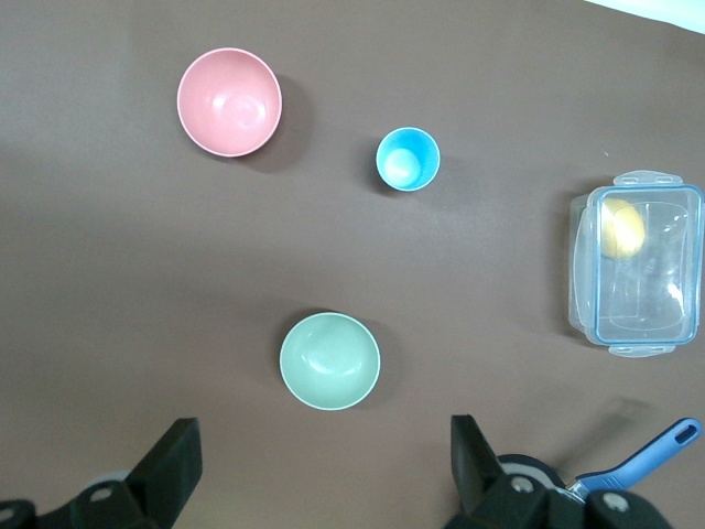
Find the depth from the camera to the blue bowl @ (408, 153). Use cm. 58.5cm
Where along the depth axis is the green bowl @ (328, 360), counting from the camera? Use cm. 61.9cm
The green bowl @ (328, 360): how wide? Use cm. 13.8cm
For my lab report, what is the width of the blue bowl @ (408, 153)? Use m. 0.081m
